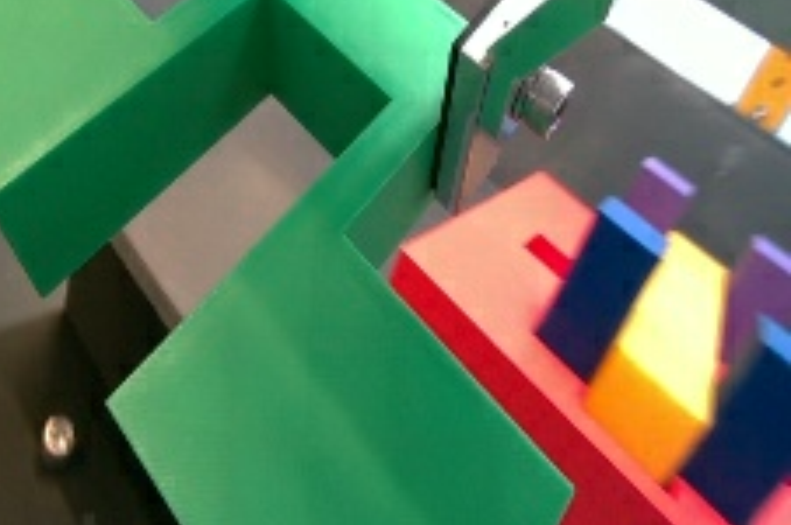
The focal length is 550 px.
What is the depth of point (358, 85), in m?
0.132
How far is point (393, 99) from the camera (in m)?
0.126
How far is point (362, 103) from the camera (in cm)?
13.4
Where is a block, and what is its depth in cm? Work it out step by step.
Location: (656, 386)
Edges: (622, 332), (714, 382)
Size in the image = √((714 - 622)² + (382 - 332)²) = 105 px
True size ≈ 4.4 cm
Distance from the camera = focal length × true size / size in the image = 550 × 4.4 / 105 = 23.0 cm
